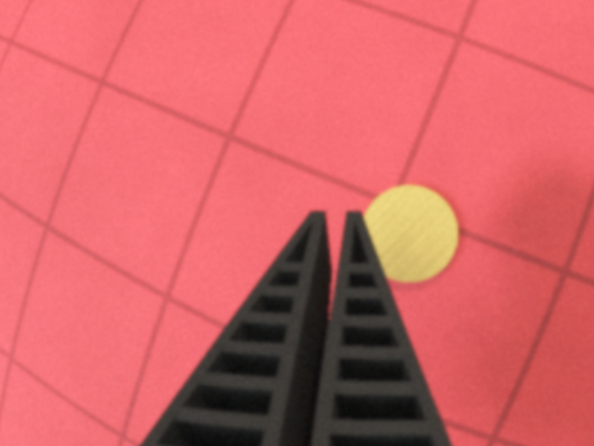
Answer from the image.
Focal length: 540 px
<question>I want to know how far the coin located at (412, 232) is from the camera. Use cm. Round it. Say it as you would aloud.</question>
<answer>Thirteen centimetres</answer>
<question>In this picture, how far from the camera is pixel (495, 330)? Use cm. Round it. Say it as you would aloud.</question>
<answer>Twelve centimetres</answer>
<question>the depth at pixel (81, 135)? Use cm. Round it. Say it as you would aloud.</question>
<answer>Fifteen centimetres</answer>
